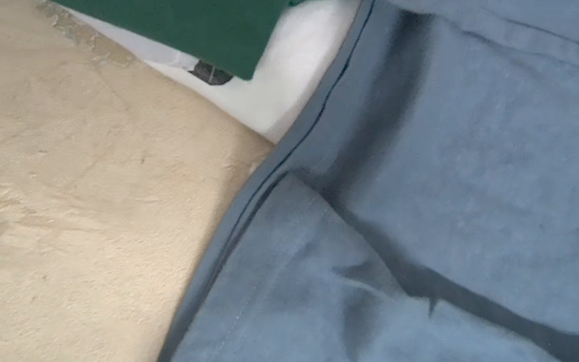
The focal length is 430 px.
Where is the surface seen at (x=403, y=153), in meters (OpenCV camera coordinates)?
(0.052, -0.012, 0.192)

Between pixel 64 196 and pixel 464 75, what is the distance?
0.184m

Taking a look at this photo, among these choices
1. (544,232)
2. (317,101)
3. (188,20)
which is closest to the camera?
(188,20)

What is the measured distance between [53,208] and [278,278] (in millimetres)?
96

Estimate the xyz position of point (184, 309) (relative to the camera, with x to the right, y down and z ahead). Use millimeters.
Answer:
(-43, 49, 185)

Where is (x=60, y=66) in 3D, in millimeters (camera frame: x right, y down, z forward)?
(-97, -46, 185)

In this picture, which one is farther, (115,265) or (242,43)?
(115,265)

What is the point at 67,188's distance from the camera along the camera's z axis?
0.602 ft

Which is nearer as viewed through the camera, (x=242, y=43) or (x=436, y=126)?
(x=242, y=43)

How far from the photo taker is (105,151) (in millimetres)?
185

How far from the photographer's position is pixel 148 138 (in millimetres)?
187

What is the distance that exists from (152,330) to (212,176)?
0.063 metres

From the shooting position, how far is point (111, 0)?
5.85 inches

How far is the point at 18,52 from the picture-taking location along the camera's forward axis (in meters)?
0.184

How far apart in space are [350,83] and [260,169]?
0.052 m

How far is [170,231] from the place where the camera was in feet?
0.611

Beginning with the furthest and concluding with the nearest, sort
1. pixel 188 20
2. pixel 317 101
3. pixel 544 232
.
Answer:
1. pixel 544 232
2. pixel 317 101
3. pixel 188 20

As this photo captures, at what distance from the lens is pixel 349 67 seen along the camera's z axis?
0.587ft

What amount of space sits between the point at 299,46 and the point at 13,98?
4.73 inches

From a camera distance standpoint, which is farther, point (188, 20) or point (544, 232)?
point (544, 232)

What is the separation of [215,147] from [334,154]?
0.052 meters

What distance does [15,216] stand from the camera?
0.182 metres

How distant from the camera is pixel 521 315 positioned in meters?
0.193
